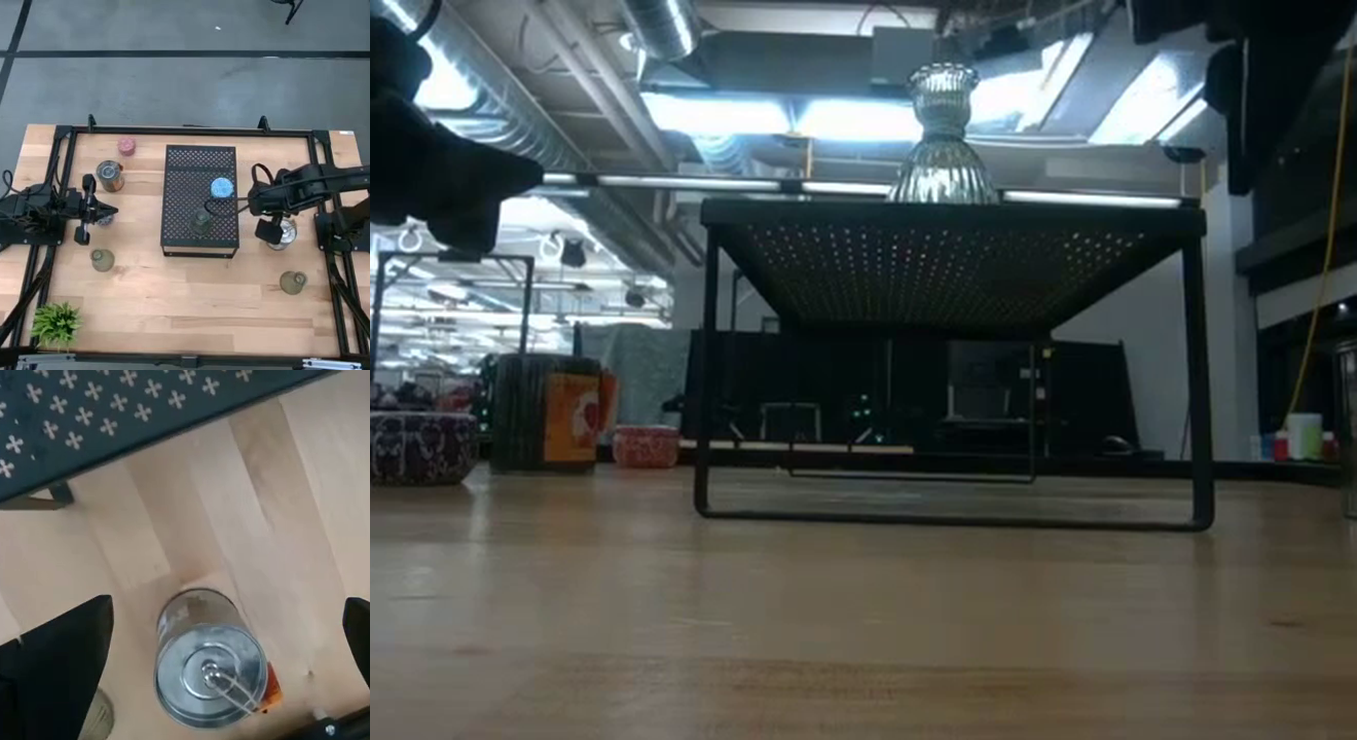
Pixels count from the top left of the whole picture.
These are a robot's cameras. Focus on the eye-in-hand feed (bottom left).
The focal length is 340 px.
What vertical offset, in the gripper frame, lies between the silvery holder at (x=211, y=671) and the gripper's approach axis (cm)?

Viewed through the wrist-mounted camera, the silvery holder at (x=211, y=671) is displaced vertically from the gripper's boresight by 9.1 centimeters down.

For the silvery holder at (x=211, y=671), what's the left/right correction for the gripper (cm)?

Taken left-right from the claw, the silvery holder at (x=211, y=671) is located 0.5 centimeters left.

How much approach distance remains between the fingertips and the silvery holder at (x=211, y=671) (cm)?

Moving straight along its axis, the tool tip reaches the level of the silvery holder at (x=211, y=671) after 8.4 centimeters.

